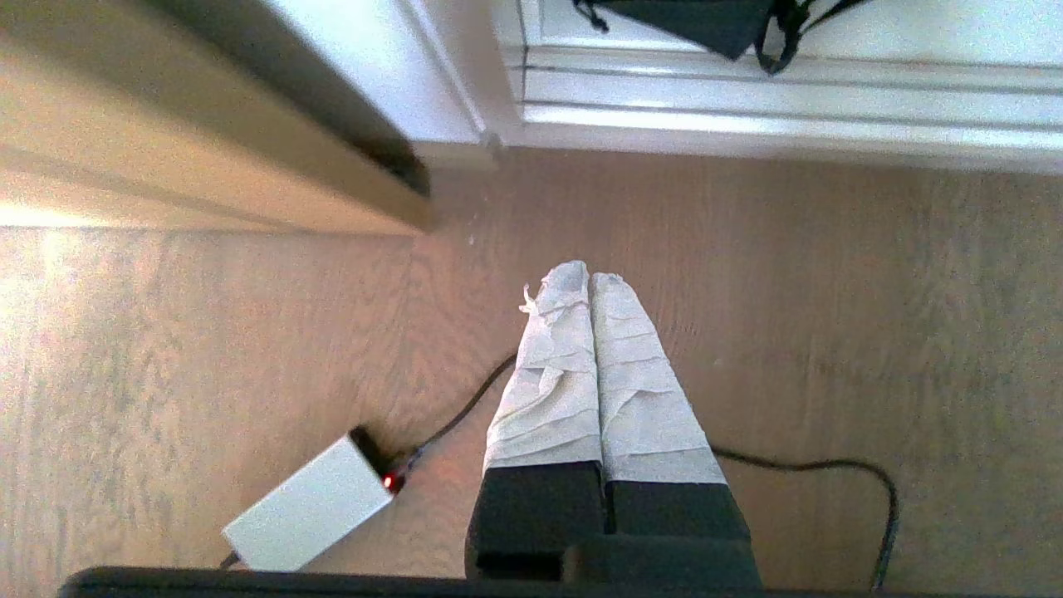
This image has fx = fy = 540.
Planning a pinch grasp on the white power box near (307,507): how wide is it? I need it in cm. 10.2 cm
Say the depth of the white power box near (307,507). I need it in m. 0.673 m
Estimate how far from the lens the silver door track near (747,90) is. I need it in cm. 62.8 cm
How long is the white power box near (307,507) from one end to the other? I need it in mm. 220 mm
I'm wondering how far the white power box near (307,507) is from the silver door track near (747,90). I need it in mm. 738 mm
